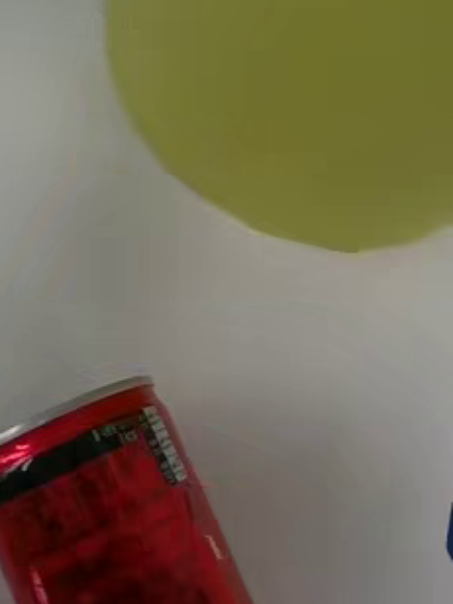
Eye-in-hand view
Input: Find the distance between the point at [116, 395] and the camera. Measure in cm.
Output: 17.3 centimeters
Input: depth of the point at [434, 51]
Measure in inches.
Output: 5.8 inches
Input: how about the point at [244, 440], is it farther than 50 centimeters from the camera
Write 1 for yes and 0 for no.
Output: 0
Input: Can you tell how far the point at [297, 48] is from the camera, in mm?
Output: 161 millimeters
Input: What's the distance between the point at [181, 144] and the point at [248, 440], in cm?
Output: 9.0 centimeters
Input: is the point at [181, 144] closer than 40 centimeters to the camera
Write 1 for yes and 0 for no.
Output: 1
